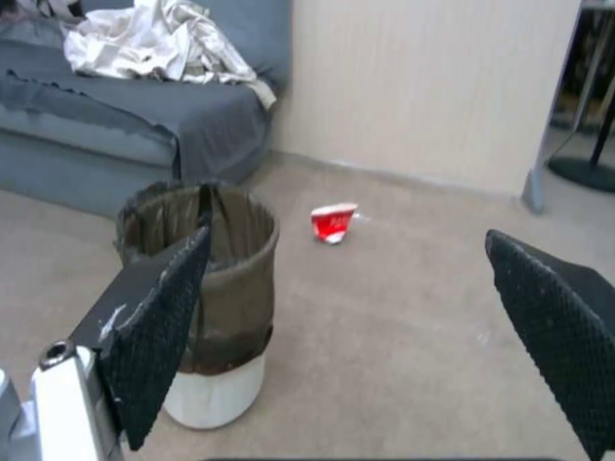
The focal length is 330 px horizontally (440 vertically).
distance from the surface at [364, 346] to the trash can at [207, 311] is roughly 38.5 cm
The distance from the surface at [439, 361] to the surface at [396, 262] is 31.5 cm.
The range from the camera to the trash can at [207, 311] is 44.9 cm.
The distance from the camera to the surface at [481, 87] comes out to 134.6 cm.
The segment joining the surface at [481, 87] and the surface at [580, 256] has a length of 59.0 cm.
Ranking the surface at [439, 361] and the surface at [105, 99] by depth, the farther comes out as the surface at [105, 99].
